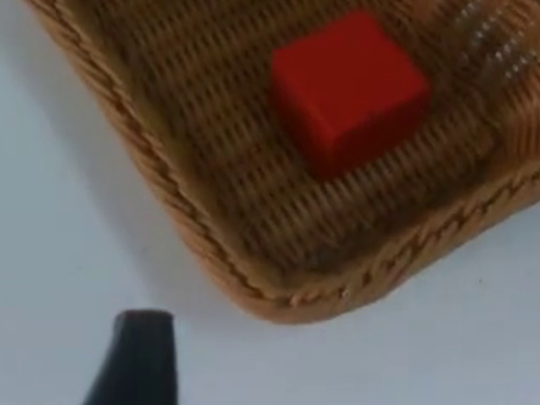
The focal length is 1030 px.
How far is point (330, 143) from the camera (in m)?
0.441
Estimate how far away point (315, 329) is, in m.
0.457
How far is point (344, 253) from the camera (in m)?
0.460
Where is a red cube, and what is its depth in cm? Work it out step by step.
Pixel: (349, 92)
Edge pixels: (287, 128), (407, 54)
Size in pixels = sqrt((407 - 287)**2 + (128 - 54)**2) = 141 px
Real size ~ 6.2 cm
Distance from the camera = focal length * real size / size in pixels = 1030 * 6.2 / 141 = 45.3 cm
